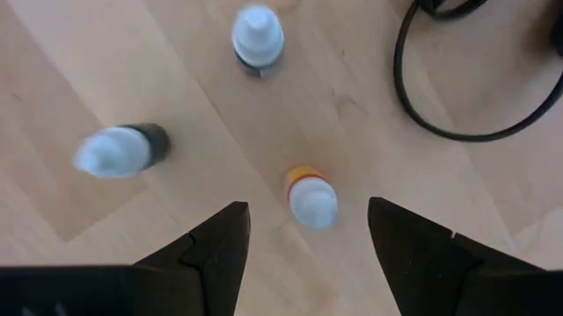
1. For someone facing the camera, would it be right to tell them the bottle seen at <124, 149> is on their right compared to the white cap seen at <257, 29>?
yes
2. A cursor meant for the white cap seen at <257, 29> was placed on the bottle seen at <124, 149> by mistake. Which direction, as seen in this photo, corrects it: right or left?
right
